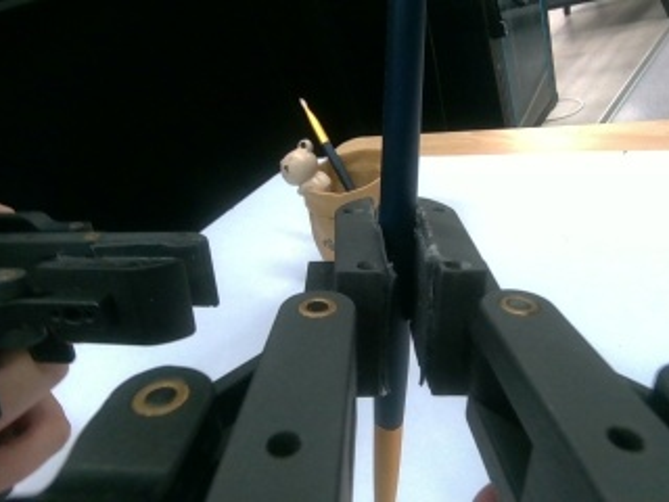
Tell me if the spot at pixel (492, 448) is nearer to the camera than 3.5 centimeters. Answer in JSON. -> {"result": false}
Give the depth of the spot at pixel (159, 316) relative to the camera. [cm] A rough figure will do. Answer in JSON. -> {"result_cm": 12}
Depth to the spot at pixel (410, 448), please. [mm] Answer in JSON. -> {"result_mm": 216}
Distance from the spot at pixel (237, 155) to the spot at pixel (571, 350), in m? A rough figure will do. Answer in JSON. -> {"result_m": 1.31}
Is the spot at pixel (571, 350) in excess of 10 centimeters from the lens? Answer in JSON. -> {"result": false}
